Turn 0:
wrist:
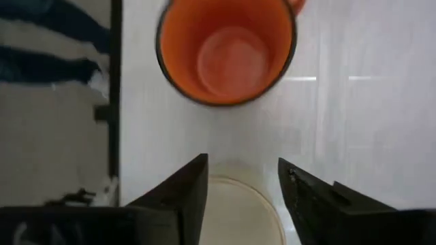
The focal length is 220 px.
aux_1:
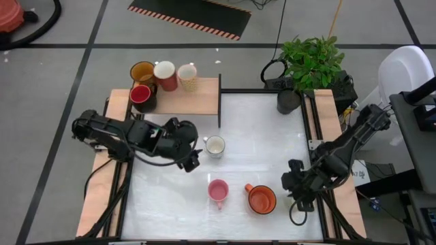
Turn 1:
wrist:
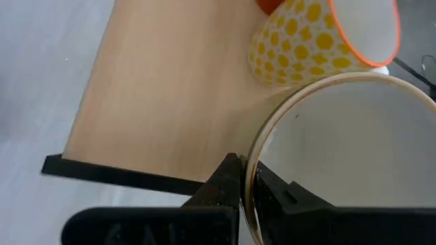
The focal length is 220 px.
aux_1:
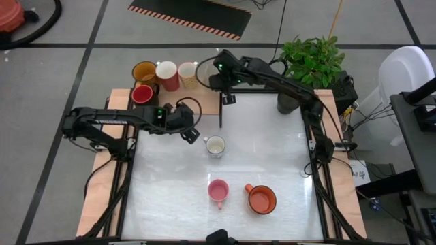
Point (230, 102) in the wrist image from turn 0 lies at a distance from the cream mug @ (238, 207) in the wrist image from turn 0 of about 3.2 inches.
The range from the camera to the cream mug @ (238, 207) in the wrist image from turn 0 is 6.6 inches.
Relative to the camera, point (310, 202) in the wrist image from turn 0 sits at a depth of 2.9 inches.
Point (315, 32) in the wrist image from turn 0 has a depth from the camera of 10.0 inches.
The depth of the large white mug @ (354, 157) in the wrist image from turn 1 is 4.9 inches.
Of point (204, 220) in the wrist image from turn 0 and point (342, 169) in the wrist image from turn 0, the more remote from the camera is point (342, 169) in the wrist image from turn 0.
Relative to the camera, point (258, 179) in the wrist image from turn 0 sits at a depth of 10.6 inches.
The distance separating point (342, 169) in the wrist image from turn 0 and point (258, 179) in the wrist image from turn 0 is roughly 3.8 inches.
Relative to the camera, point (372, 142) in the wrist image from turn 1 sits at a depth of 4.7 inches.
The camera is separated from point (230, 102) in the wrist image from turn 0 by 6.7 inches.
